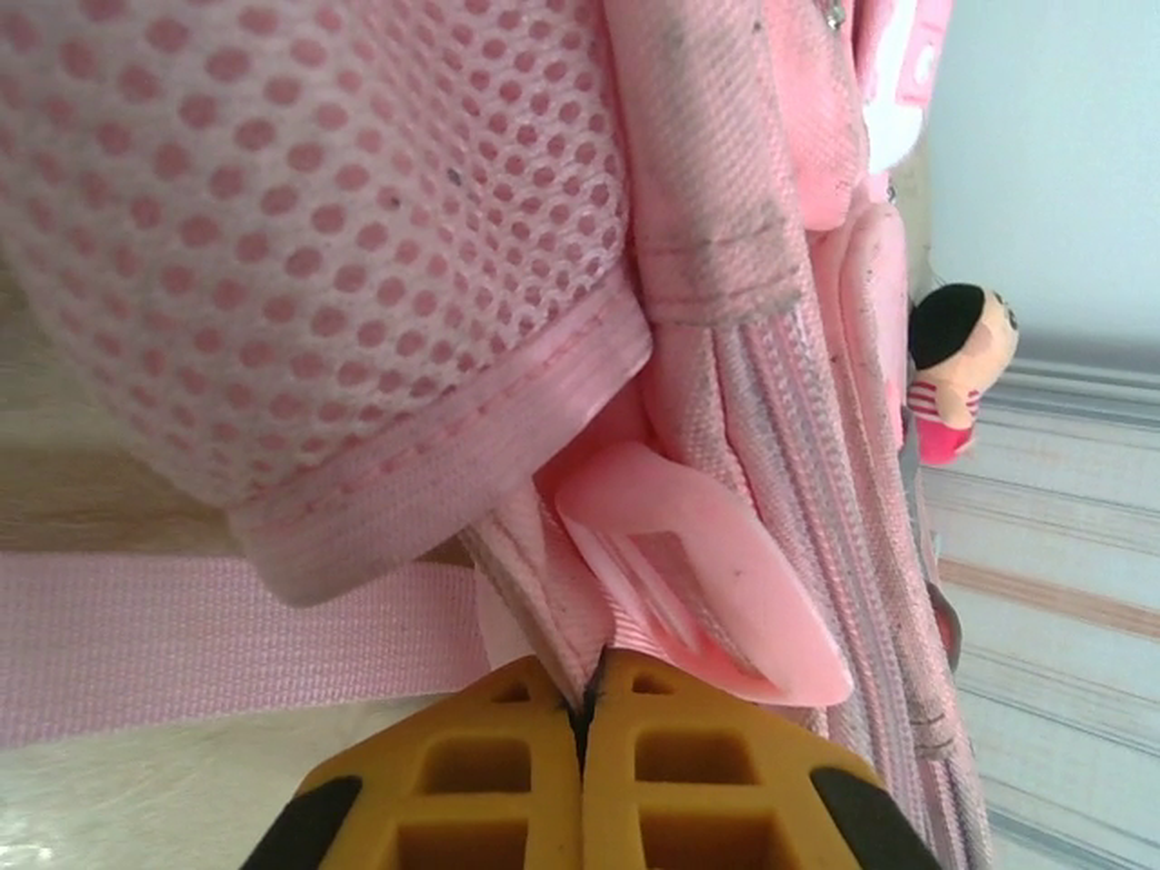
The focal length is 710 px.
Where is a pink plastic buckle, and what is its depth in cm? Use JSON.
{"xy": [691, 566], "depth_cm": 8.8}
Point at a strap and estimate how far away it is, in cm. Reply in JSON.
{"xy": [115, 642], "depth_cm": 11.7}
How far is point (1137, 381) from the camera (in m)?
0.787
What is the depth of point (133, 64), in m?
0.052
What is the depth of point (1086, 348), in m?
0.824
